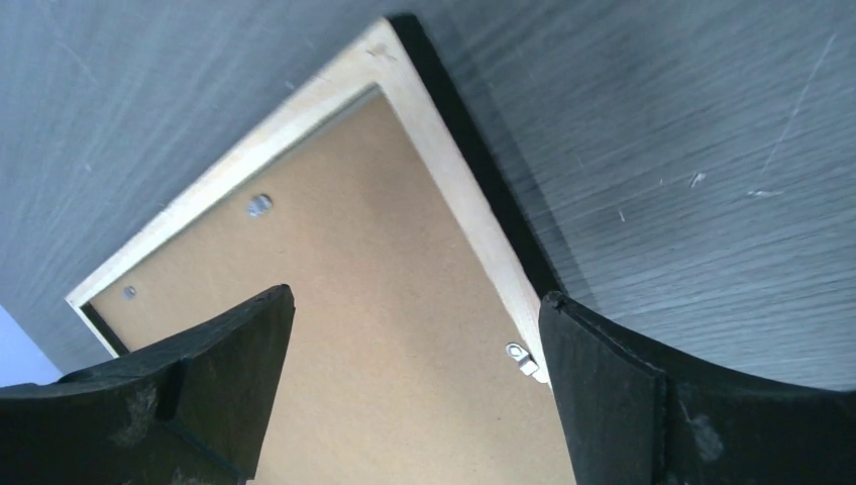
[request] Question for the scene: gripper goes 4 centimeters ahead in its facing direction — is the board located at (353, 253) still beyond it?
(a) Yes (b) No
[reply] a
[request] The board located at (353, 253): left or right of the hand?
(a) right (b) left
[reply] b
